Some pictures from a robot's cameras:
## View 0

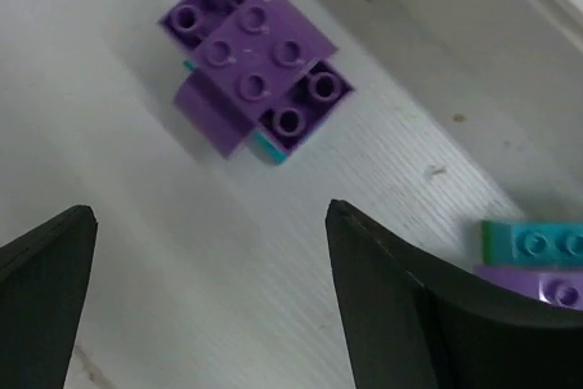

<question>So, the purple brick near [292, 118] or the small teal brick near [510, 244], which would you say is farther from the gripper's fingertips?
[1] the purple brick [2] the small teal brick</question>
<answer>2</answer>
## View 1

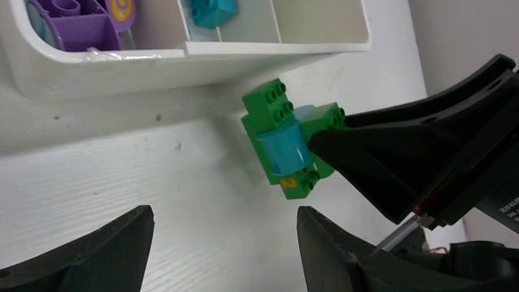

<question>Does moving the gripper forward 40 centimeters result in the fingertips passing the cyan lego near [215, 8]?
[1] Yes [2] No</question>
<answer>1</answer>
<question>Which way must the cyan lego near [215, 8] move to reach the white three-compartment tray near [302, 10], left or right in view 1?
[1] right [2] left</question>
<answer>1</answer>
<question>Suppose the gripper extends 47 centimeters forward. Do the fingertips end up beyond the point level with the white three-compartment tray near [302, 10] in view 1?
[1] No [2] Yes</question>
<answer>2</answer>
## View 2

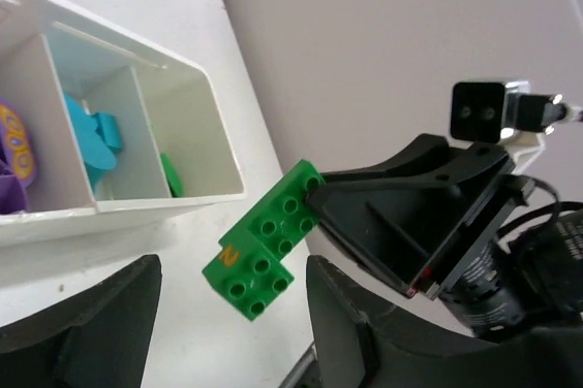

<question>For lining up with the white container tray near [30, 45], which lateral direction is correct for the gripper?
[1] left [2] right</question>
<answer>1</answer>
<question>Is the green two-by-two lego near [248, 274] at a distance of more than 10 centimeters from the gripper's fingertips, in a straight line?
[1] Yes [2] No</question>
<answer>2</answer>
